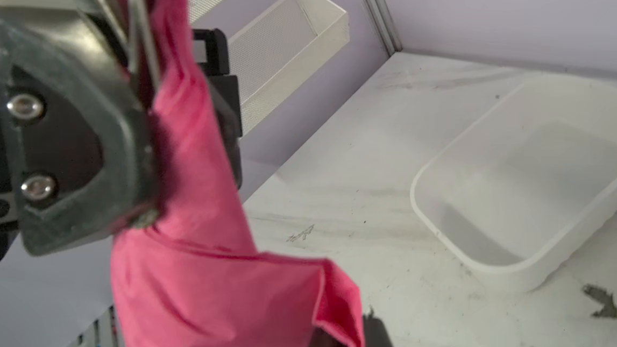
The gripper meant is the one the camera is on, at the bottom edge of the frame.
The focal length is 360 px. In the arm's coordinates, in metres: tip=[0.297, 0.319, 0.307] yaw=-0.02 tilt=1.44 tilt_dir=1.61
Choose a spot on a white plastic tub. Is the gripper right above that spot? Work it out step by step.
White plastic tub: at (522, 188)
Where the gripper would land: (341, 338)
Offset right in the picture ≈ 0.107 m
Offset up in the picture ≈ 0.268 m
Picture right, in the arm's axes = (cos(yaw), sin(yaw)) = (cos(-0.02), sin(-0.02)) = (1.000, -0.020)
Picture up, in the arm's axes = (-sin(yaw), cos(yaw)) = (0.020, 1.000)
Move = offset right × picture right + offset up × picture up = 0.107 × (1.000, -0.020) + 0.268 × (0.020, 1.000) = (0.112, 0.266) m
Target = tip + move = (0.297, 0.319) + (0.112, 0.266) = (0.409, 0.585) m
Length of the move = √(0.112² + 0.266²) = 0.289 m
Lined up (within 0.02 m)? 0.289 ≥ 0.02, so no
